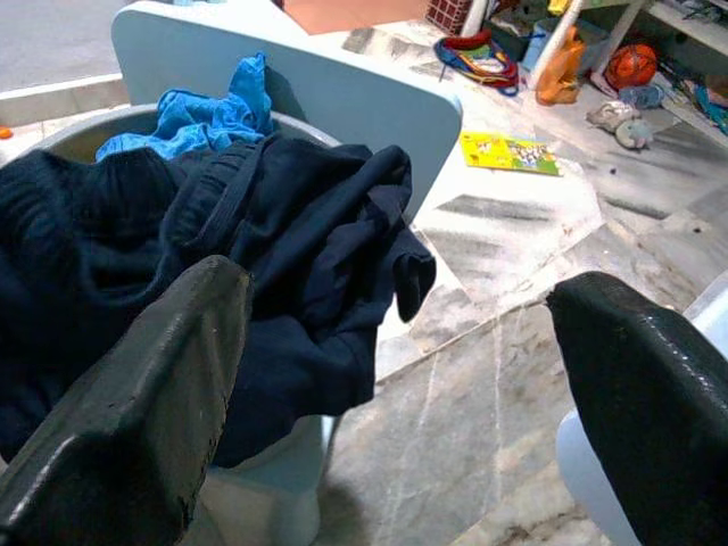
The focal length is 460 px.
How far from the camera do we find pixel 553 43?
5.034 ft

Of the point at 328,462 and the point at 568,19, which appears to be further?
the point at 568,19

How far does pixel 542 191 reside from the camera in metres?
1.320

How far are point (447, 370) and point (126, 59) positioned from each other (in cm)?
75.3

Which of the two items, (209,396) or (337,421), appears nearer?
(209,396)

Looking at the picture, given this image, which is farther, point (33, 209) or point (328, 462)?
point (328, 462)

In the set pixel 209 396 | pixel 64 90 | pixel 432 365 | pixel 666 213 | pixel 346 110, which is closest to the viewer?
pixel 209 396

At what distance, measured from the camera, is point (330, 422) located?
1.918 feet

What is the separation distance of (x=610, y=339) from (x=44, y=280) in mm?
254

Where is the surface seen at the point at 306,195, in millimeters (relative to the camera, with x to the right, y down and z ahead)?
(-39, -52, 311)

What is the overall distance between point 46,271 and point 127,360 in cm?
20.9

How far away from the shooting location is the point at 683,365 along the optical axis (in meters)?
0.065

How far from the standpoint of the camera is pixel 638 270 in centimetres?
119.0

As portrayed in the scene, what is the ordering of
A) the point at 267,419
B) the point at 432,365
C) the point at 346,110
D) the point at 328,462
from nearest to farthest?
the point at 267,419
the point at 346,110
the point at 328,462
the point at 432,365

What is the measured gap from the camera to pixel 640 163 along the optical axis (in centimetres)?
148.0

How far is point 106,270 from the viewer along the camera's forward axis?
0.251 metres

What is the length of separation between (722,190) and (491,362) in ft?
3.614

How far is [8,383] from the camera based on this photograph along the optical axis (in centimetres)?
23.0

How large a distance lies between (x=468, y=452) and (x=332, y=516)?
10.62 inches

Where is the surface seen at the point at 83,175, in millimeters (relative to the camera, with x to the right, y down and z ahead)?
(-154, -53, 249)

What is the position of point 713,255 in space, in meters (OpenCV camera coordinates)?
(0.975, -0.048, 1.269)

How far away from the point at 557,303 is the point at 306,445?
1.644 ft

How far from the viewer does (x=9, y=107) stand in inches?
43.94
